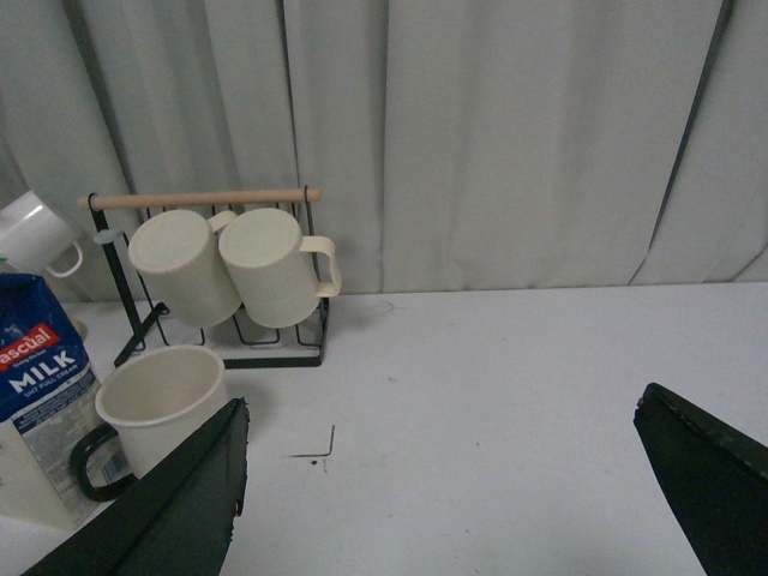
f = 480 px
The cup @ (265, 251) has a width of 10 cm.
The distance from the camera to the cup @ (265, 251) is 43 cm.
